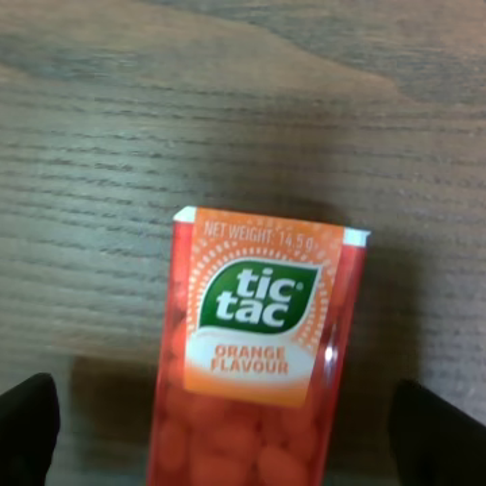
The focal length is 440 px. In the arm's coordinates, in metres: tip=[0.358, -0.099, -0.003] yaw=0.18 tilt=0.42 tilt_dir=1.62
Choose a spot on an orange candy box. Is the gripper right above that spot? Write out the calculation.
Orange candy box: pixel (258, 338)
Spot straight below the gripper: (215, 406)
Offset right in the picture ≈ 0.008 m
Offset up in the picture ≈ 0.019 m
Picture right, in the arm's axes = (cos(yaw), sin(yaw)) = (cos(0.18), sin(0.18)) = (0.984, 0.179)
Picture up, in the arm's axes = (-sin(yaw), cos(yaw)) = (-0.179, 0.984)
Move = offset right × picture right + offset up × picture up = 0.008 × (0.984, 0.179) + 0.019 × (-0.179, 0.984) = (0.004, 0.020) m
Goal = tip + move = (0.358, -0.099) + (0.004, 0.020) = (0.362, -0.079) m
Distance to move = √(0.004² + 0.020²) = 0.02040 m
Lined up (within 0.02 m)? 0.02040 ≥ 0.02, so no
